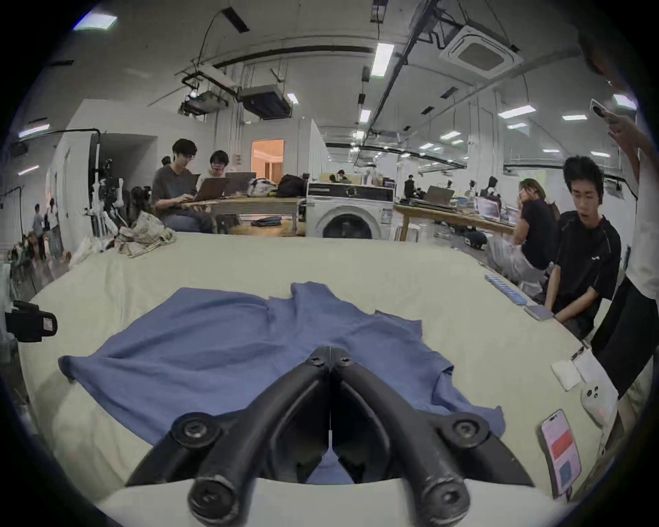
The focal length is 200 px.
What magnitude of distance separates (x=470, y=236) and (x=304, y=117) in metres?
5.961

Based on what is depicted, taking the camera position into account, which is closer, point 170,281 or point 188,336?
point 188,336

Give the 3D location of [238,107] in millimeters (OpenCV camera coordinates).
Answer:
(-2817, -4849, 4355)

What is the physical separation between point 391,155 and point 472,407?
26.669 feet

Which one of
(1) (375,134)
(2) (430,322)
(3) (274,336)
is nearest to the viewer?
(3) (274,336)

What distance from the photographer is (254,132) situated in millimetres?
4984

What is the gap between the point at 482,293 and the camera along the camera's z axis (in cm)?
48.0

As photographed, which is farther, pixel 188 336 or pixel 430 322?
pixel 430 322

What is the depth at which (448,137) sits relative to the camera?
518.8cm

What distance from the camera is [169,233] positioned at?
743mm

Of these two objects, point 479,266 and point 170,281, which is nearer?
point 170,281

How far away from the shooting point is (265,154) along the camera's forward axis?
5.348 meters

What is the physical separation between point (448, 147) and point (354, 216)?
24.061ft

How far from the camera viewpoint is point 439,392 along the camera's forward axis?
0.200 meters

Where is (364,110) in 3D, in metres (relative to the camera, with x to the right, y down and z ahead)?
(1.104, -4.806, 4.818)

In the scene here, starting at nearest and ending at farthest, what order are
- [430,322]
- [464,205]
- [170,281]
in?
1. [430,322]
2. [170,281]
3. [464,205]

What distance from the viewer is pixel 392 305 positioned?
1.374ft

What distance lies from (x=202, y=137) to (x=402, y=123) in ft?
23.356

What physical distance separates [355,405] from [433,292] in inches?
19.50

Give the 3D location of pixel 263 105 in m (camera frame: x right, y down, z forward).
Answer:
(-1.735, -4.182, 3.864)

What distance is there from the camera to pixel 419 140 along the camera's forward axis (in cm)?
624.9

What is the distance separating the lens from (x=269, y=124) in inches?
193.30

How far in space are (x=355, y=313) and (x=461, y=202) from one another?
161.8cm
